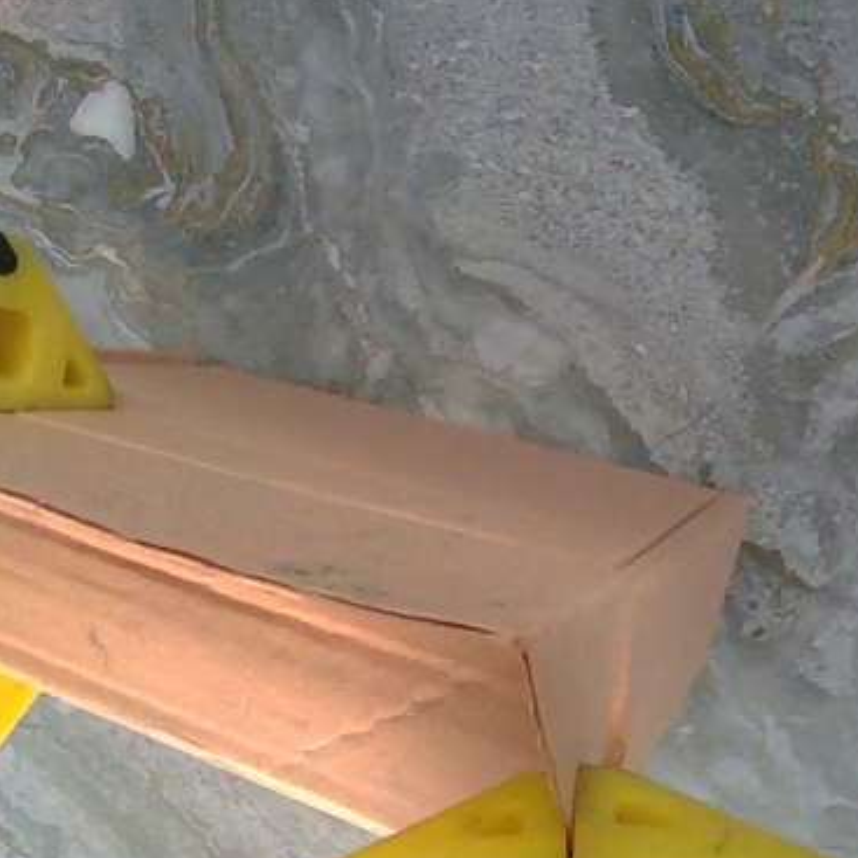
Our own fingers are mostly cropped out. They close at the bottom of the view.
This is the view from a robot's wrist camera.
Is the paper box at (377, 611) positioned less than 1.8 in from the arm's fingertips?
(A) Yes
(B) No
(A)

